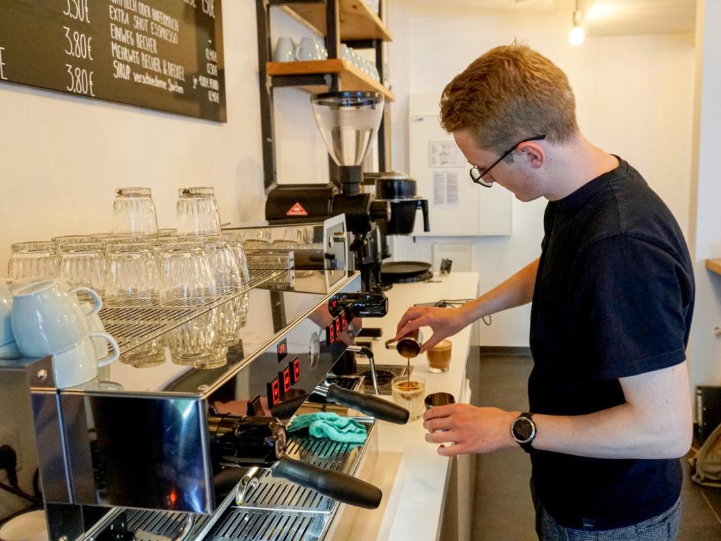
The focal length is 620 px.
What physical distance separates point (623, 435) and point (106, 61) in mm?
1254

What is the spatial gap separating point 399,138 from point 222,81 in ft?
10.7

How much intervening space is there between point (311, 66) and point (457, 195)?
9.64ft

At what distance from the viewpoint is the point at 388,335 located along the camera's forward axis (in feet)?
7.56

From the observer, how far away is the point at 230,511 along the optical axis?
3.39 ft

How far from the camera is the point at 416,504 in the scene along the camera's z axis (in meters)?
1.22

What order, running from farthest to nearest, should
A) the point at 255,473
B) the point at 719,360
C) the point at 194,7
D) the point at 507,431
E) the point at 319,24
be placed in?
the point at 719,360 → the point at 319,24 → the point at 194,7 → the point at 507,431 → the point at 255,473

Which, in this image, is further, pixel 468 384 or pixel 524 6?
pixel 524 6

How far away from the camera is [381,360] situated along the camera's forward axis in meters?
2.06

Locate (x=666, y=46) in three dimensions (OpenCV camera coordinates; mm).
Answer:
(2288, -1670, 4591)

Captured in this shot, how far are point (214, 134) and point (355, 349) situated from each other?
0.80 meters

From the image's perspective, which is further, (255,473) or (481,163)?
(481,163)

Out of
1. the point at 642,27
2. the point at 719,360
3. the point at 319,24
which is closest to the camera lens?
the point at 319,24

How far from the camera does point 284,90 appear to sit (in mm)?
2609

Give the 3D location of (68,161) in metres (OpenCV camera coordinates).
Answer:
(-0.58, -0.22, 1.23)

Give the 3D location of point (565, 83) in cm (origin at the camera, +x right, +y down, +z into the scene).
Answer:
(38, -35, 114)

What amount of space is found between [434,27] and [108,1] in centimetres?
399

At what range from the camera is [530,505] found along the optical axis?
2.91 metres

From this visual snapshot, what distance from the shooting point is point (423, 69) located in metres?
4.96

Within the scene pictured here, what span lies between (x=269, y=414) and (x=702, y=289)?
3223 mm

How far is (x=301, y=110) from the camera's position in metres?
2.83

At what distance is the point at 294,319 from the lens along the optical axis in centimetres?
97

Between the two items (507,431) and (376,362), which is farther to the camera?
(376,362)
